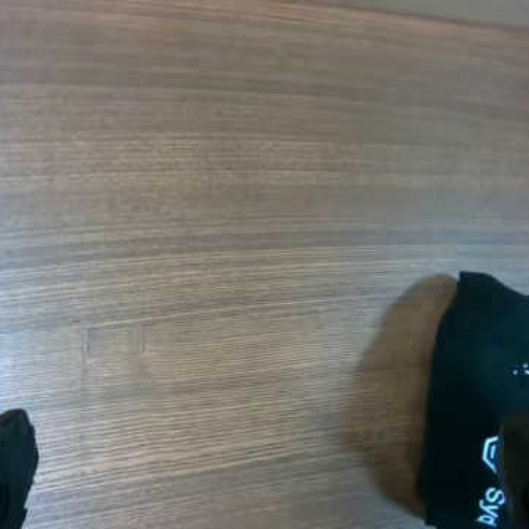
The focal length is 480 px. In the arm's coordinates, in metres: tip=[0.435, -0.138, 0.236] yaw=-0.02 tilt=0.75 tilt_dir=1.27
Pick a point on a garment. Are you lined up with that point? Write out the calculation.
Garment: pixel (519, 362)
Where the gripper would land if it went straight down: (176, 403)
Error right in the image: about 0.225 m
Error up in the image: about 0.030 m
Image right, in the arm's axes = (cos(yaw), sin(yaw)) = (cos(-0.02), sin(-0.02)) = (1.000, -0.020)
Image up, in the arm's axes = (-sin(yaw), cos(yaw)) = (0.020, 1.000)
Move = error right * image right + error up * image up = 0.225 * (1.000, -0.020) + 0.030 * (0.020, 1.000) = (0.226, 0.025) m
Goal = tip + move = (0.435, -0.138) + (0.226, 0.025) = (0.661, -0.113) m
Distance to move = sqrt(0.226^2 + 0.025^2) = 0.227 m
Lined up (within 0.02 m)? 0.227 >= 0.02, so no
